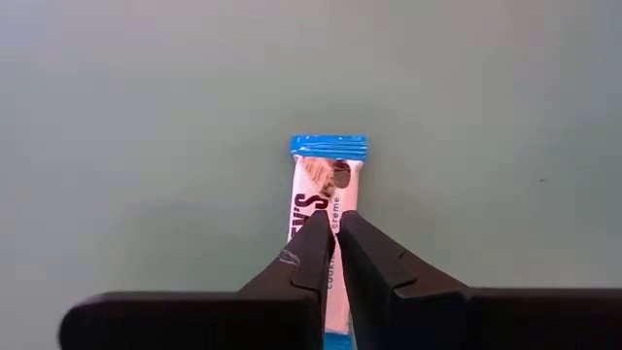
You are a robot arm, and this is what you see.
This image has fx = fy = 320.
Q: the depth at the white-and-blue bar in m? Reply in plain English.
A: Along the camera's viewing axis, the white-and-blue bar is 0.133 meters out.
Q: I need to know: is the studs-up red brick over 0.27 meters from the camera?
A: This photo doesn't show any studs-up red brick.
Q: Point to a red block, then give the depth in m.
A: I don't see the red block anywhere in the frame.
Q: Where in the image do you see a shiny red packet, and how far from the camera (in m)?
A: I can't see the shiny red packet here.
